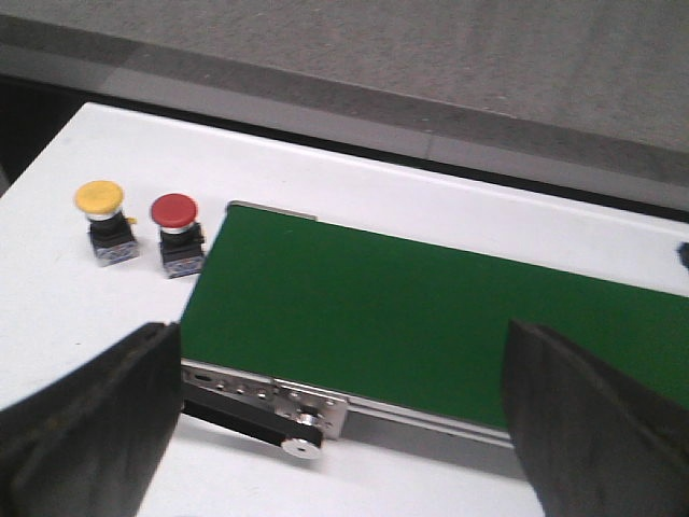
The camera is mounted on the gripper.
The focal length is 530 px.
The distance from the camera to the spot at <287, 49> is 593mm.
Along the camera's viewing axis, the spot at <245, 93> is 597mm out.
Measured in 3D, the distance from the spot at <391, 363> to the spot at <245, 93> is 365mm.
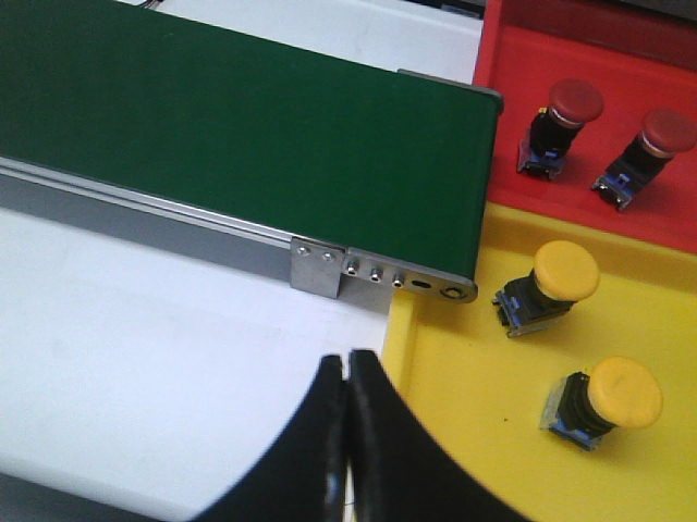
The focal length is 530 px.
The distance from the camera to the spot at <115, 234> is 379mm.
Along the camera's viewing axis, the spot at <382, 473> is 72mm out.
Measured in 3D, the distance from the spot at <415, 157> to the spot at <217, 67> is 148mm.
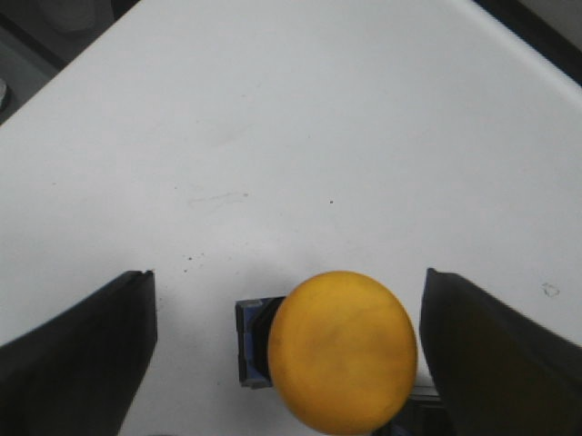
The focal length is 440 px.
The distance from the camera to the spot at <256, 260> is 187mm.
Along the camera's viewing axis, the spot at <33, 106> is 180mm out.
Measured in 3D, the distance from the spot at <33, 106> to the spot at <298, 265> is 125mm.
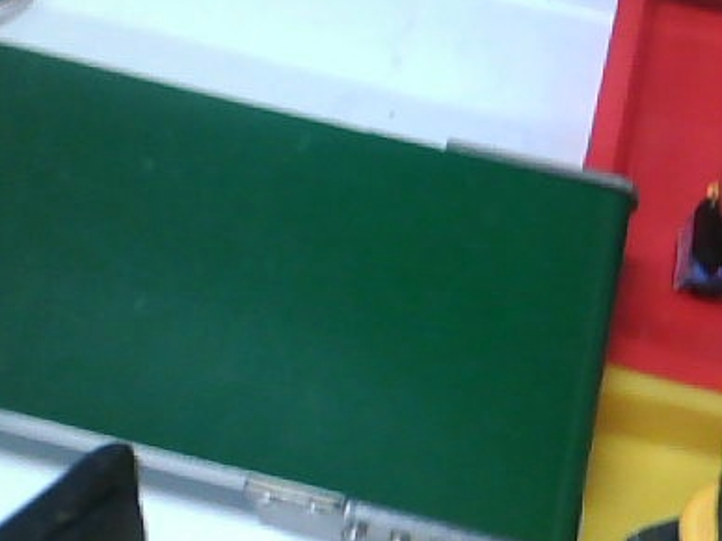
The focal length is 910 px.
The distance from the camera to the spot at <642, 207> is 427mm.
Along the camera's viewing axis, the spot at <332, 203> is 350mm out.
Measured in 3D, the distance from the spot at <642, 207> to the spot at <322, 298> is 179mm.
